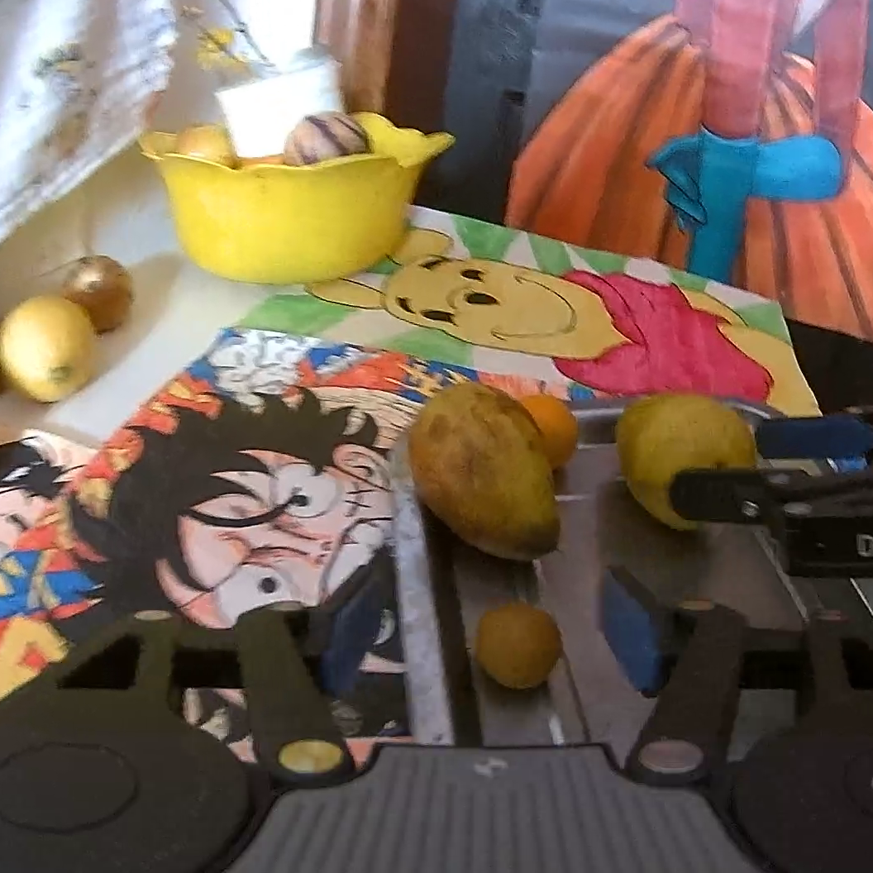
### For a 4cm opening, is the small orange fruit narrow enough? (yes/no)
Yes.

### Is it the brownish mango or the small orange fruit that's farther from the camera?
The brownish mango.

